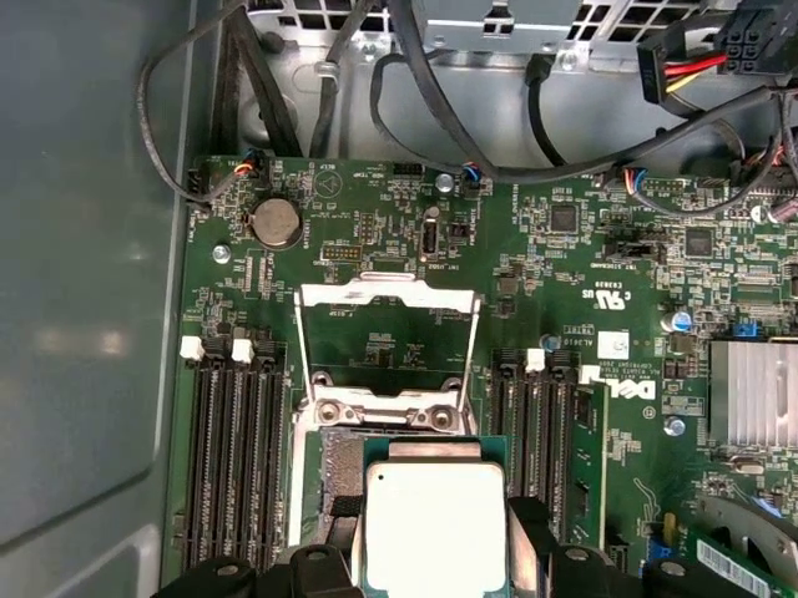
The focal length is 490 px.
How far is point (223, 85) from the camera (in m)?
0.232
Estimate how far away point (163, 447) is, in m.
0.203
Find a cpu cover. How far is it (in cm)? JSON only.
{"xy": [385, 293], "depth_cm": 20.6}
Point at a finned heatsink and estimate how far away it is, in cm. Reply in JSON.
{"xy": [754, 393], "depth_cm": 19.3}
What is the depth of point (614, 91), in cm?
22.9
